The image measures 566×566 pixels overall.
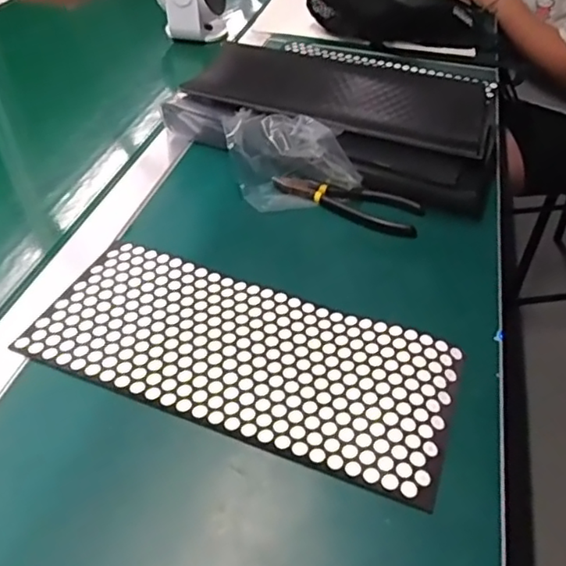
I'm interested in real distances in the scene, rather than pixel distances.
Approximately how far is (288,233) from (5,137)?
0.762 m

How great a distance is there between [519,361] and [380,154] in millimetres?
927

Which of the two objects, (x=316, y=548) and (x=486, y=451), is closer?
(x=316, y=548)

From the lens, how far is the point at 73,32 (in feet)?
3.953

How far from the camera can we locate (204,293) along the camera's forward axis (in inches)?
20.22

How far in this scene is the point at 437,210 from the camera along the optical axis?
23.01 inches

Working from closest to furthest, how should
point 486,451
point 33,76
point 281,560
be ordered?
point 281,560
point 486,451
point 33,76

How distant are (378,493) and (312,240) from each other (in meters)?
0.279

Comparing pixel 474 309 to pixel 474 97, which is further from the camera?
pixel 474 97

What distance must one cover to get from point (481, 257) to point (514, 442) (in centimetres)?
81.0

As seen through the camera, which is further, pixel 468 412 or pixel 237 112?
pixel 237 112

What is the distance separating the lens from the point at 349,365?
0.458 metres

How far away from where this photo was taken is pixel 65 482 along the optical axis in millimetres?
405

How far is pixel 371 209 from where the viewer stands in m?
0.596

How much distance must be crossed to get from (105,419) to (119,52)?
1.004 m

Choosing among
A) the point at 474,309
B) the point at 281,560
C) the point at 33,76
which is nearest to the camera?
the point at 281,560

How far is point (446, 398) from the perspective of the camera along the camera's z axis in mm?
435

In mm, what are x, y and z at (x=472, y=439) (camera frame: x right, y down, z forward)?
(131, 108, 416)

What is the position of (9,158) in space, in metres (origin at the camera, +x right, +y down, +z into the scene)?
(-0.513, -0.237, 1.172)

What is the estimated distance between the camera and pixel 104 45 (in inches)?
48.15

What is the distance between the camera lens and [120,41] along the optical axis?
122.0cm

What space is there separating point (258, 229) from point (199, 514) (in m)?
0.325

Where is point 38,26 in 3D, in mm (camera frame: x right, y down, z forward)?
(-477, -504, 1186)
